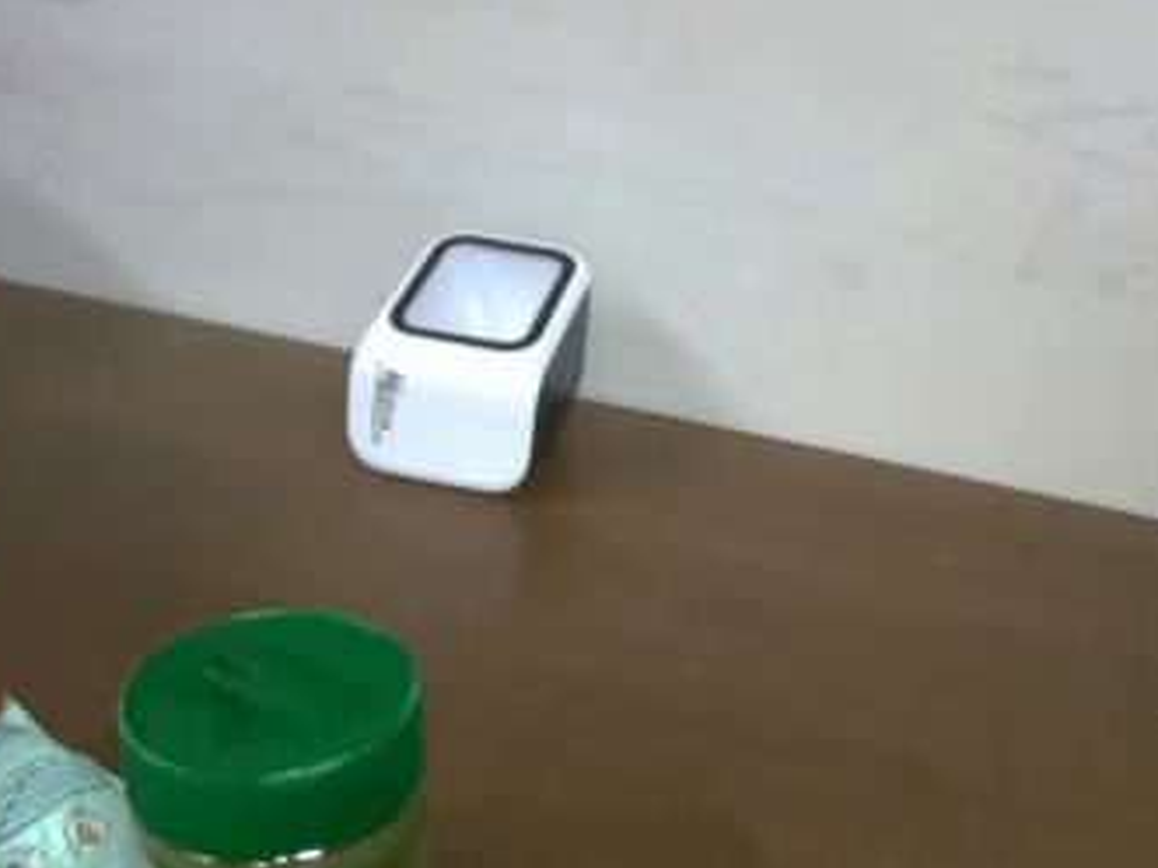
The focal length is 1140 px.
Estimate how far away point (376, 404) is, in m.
0.529
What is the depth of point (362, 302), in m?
0.665
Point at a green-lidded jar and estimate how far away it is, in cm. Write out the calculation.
Location: (271, 701)
Endpoints: (141, 825), (424, 816)
Apparent size = sqrt((424 - 141)^2 + (825 - 816)^2) = 283 px
Physical size: about 6.0 cm
Depth = focal length * physical size / apparent size = 1140 * 6.0 / 283 = 24.2 cm
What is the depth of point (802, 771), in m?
0.394
